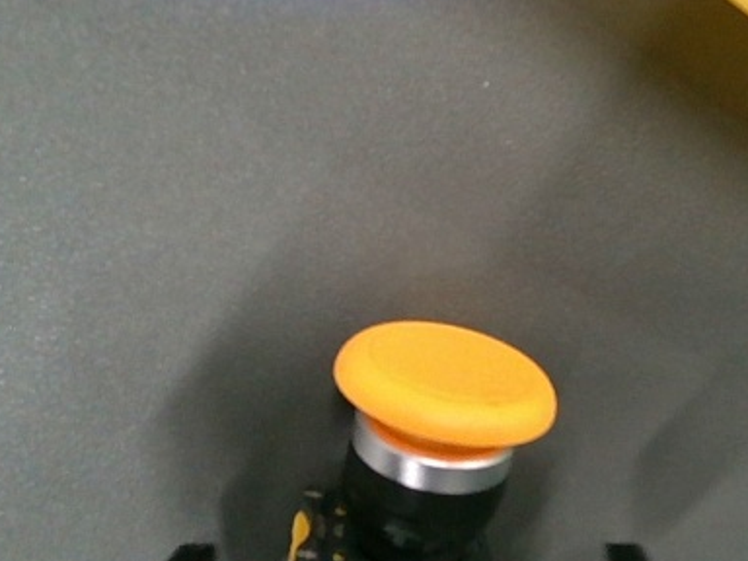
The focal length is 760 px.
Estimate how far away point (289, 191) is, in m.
0.138
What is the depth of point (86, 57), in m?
0.127
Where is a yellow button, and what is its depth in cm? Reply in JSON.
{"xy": [447, 386], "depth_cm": 12.7}
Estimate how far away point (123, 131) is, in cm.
13.1
